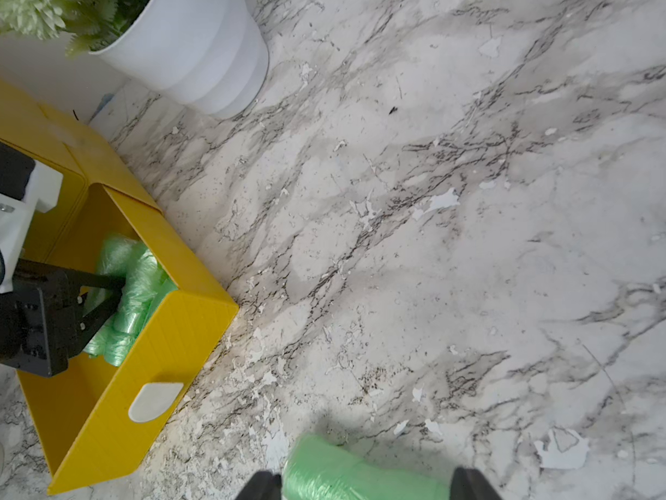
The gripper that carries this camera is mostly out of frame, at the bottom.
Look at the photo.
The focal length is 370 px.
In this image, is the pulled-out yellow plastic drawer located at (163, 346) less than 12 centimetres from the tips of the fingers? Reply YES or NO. NO
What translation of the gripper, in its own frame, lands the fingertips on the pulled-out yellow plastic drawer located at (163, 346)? 14.8 centimetres to the left, 7.6 centimetres down, 16.7 centimetres forward
